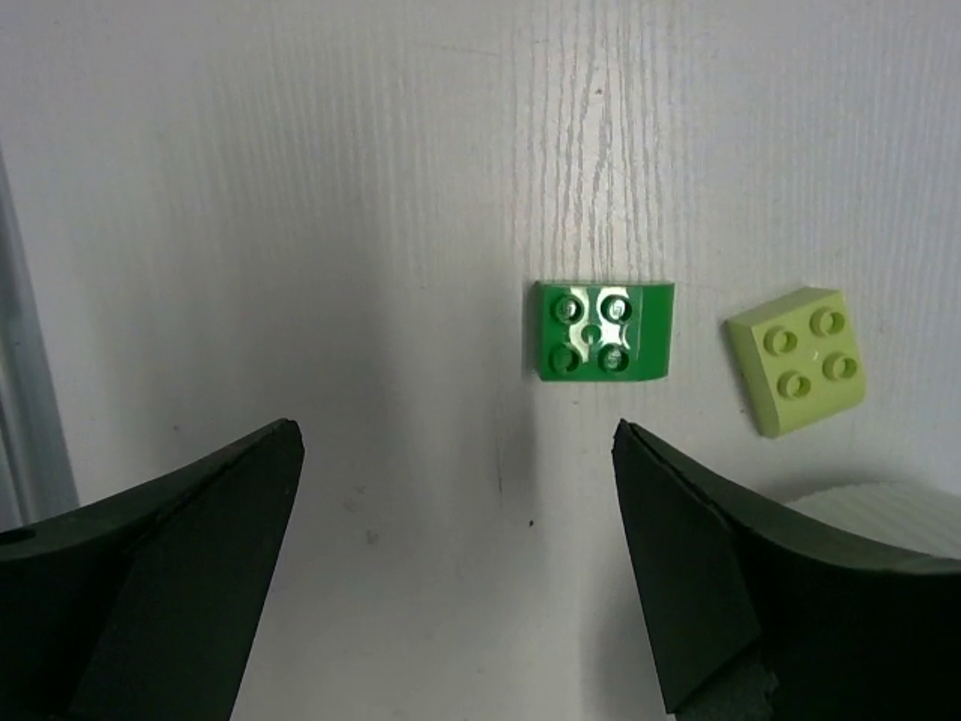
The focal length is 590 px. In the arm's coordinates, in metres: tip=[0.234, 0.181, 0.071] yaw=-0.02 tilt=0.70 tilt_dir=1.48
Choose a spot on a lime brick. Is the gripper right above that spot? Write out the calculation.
Lime brick: at (796, 346)
Where the gripper would land: (453, 383)
Gap right in the picture ~ 0.110 m
Gap up in the picture ~ 0.017 m
Picture right, in the arm's axes = (cos(yaw), sin(yaw)) = (cos(-0.02), sin(-0.02)) = (1.000, -0.020)
Picture up, in the arm's axes = (-sin(yaw), cos(yaw)) = (0.020, 1.000)
Move = gap right * picture right + gap up * picture up = 0.110 * (1.000, -0.020) + 0.017 * (0.020, 1.000) = (0.110, 0.015) m
Target = tip + move = (0.234, 0.181) + (0.110, 0.015) = (0.344, 0.196) m
Distance to move = sqrt(0.110**2 + 0.015**2) = 0.111 m
Lined up (within 0.02 m)? 0.111 >= 0.02, so no
